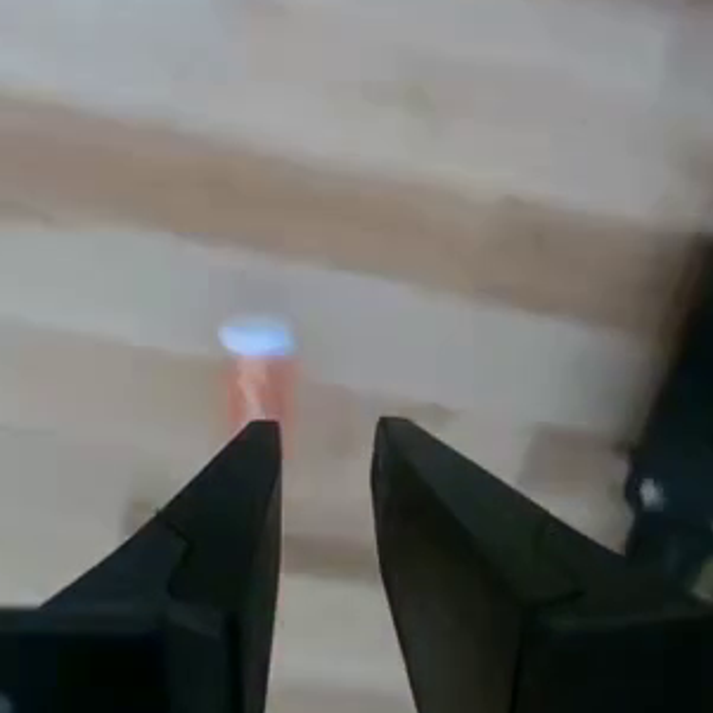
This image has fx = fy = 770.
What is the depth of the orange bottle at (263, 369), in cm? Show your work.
Real span ~ 2.4 cm
Opposite edges: (231, 374), (292, 365)
Span in pixels = sqrt((292 - 231)**2 + (374 - 365)**2) = 62 px
Distance from the camera = focal length * real span / span in pixels = 770 * 2.4 / 62 = 29.8 cm
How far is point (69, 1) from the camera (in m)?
0.260
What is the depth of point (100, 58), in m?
0.266
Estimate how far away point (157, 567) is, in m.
0.064
